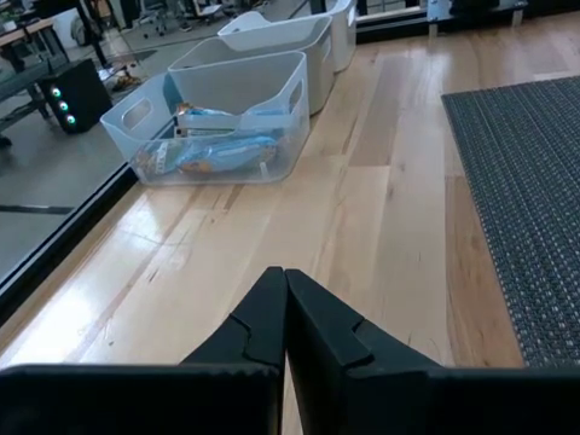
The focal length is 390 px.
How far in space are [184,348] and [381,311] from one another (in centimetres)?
12.6

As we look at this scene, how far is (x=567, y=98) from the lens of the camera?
1.296ft

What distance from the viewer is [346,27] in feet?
1.85

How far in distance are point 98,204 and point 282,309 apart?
378mm

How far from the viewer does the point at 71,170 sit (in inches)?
96.73

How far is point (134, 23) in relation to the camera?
3.87 m

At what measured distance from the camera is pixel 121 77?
331.5cm

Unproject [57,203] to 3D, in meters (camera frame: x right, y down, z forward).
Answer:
(-1.341, -0.080, 2.134)

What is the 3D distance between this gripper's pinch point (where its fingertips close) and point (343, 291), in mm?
157

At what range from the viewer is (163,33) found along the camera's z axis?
3.92 meters

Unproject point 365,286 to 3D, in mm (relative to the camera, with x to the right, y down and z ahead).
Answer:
(48, 45, 260)

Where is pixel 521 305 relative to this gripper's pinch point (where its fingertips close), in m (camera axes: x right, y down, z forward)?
(0.129, 0.029, 0.120)

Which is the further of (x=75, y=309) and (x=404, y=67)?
(x=404, y=67)

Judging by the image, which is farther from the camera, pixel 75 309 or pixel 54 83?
pixel 54 83

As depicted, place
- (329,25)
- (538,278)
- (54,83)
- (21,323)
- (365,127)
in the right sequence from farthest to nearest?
(54,83), (329,25), (365,127), (21,323), (538,278)

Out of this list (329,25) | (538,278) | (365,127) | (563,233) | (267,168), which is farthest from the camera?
(329,25)

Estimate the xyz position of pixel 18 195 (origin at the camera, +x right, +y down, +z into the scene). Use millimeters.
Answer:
(-1733, -144, 2338)

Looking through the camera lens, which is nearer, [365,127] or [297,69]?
[297,69]

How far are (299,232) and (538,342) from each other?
16.8 centimetres

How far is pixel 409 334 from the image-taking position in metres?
0.23

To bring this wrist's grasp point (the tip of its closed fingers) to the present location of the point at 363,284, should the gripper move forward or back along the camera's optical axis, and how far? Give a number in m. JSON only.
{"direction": "forward", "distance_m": 0.152}

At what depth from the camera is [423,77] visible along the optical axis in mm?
503

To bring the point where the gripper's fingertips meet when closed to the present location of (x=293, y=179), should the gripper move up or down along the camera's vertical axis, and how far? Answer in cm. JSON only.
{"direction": "up", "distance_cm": 5.7}

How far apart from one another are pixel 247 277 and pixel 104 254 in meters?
0.15

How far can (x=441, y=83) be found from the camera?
0.48 meters

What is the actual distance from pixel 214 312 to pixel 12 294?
0.19m

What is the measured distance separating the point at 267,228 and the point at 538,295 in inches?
7.40
